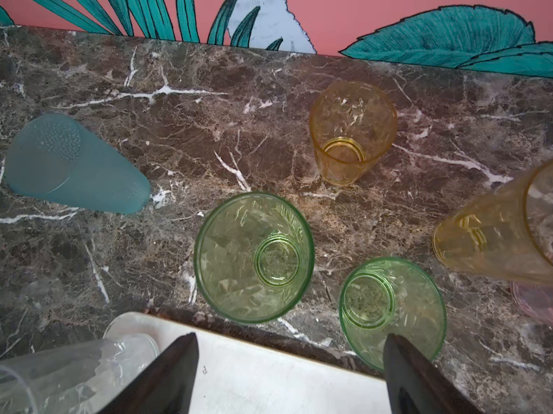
If the image were flipped only top to bottom, which side of the tall translucent green tapered tumbler seen at column 63, row 168 would the short green tumbler seen at column 267, row 260 be on, right or left?
right
Putting the tall translucent green tapered tumbler seen at column 63, row 168 and the short green tumbler seen at column 267, row 260 in a lunchbox without changing their sideways order in the image, on which side does the tall translucent green tapered tumbler seen at column 63, row 168 end up: left or right?
left
